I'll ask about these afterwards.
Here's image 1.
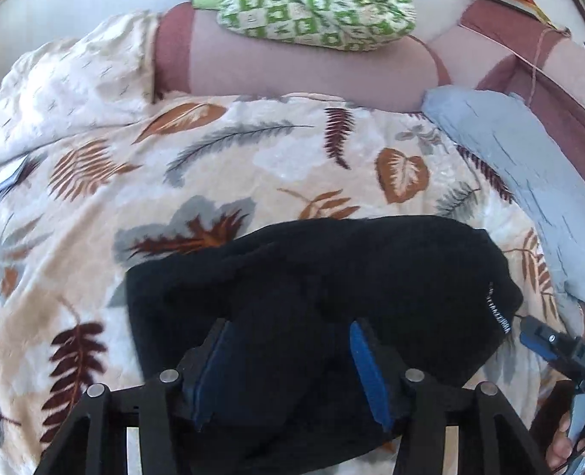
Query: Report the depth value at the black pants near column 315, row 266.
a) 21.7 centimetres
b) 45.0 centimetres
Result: a)
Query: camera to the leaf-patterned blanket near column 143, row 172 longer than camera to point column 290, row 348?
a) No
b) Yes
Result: b)
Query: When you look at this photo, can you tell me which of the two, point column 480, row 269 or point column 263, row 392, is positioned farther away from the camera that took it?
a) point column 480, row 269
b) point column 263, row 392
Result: a)
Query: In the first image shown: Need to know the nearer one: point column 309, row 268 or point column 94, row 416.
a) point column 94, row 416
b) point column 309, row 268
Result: a)
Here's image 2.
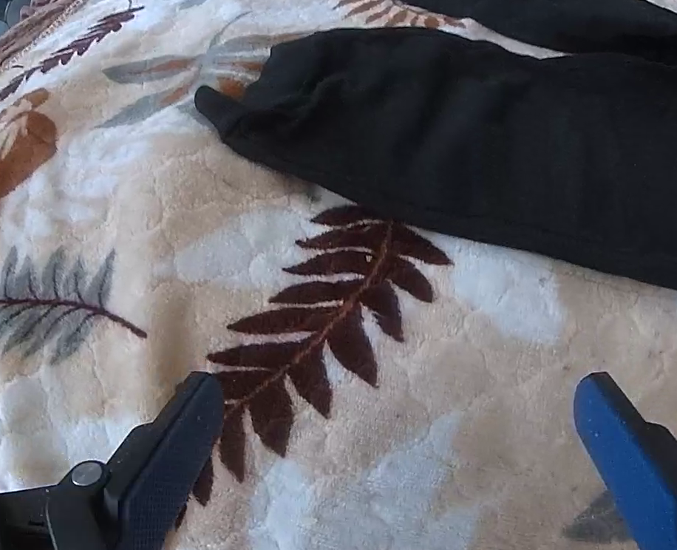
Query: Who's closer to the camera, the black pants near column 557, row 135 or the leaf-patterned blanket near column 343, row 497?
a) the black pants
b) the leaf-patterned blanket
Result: b)
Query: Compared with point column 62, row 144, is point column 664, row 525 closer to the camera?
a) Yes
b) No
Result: a)
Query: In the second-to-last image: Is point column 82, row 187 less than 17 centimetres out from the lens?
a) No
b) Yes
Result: a)
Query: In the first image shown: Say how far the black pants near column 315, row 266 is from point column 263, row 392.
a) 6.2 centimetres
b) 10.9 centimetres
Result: b)
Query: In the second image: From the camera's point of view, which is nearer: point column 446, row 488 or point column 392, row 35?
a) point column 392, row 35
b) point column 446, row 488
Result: b)
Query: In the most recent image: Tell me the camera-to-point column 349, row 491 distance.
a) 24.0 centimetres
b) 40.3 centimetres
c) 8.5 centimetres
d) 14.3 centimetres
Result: d)
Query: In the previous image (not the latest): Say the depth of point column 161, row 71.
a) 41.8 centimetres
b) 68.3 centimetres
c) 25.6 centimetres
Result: a)
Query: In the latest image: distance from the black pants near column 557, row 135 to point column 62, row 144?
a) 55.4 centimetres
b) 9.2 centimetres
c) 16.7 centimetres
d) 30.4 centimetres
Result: d)
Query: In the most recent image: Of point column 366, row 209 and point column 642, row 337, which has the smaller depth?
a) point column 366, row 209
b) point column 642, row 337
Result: b)
